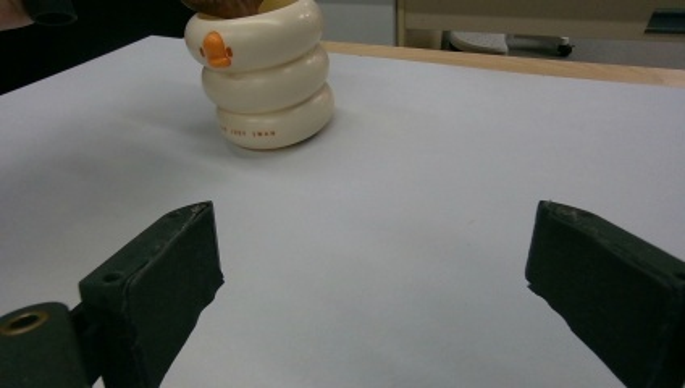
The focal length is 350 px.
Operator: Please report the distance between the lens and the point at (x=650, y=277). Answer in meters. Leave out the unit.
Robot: 0.063
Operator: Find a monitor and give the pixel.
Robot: can't see any monitor
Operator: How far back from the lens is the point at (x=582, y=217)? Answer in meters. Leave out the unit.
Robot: 0.082
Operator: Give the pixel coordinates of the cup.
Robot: (x=265, y=89)
